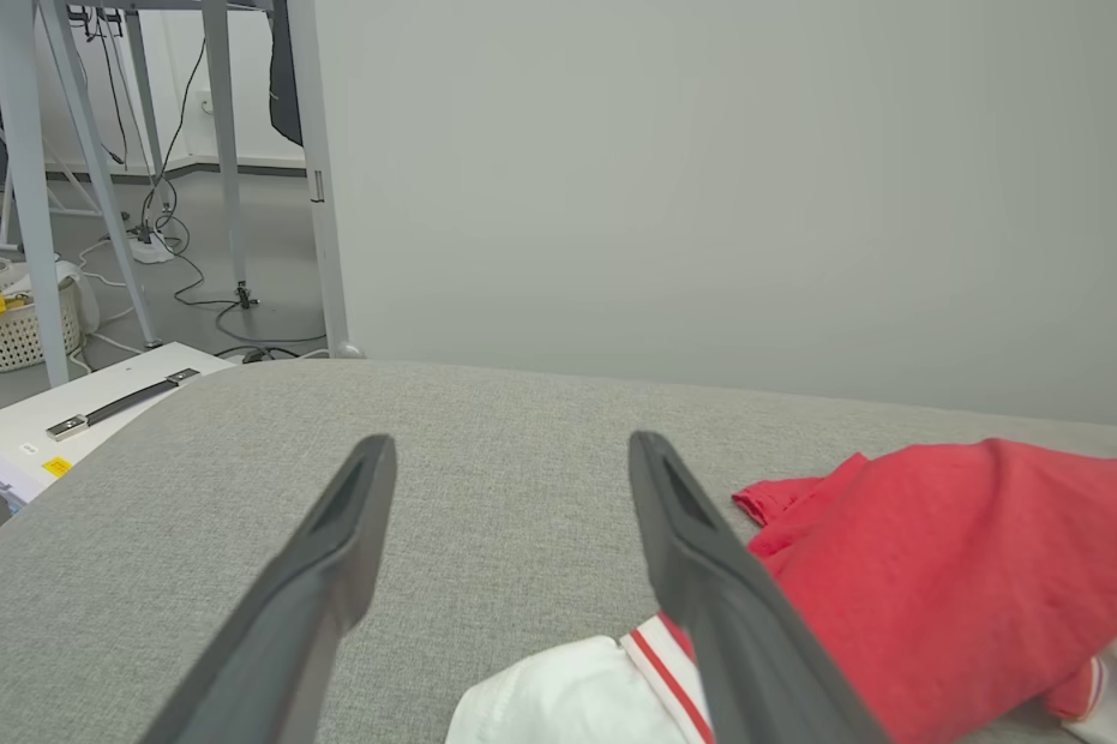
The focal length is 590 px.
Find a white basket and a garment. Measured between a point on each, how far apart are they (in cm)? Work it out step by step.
White basket: at (1, 340), depth ≈ 102.1 cm
Garment: at (966, 559), depth ≈ 19.8 cm
Difference across the image ≈ 105.3 cm
Depth difference = 102.1 - 19.8 = 82.3 cm
Total distance = √(difference across the image² + depth difference²) = √(105.3² + 82.3²) = 133.6 cm
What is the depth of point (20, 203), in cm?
80.0
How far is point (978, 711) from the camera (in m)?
0.184
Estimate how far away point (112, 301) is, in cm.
133.5
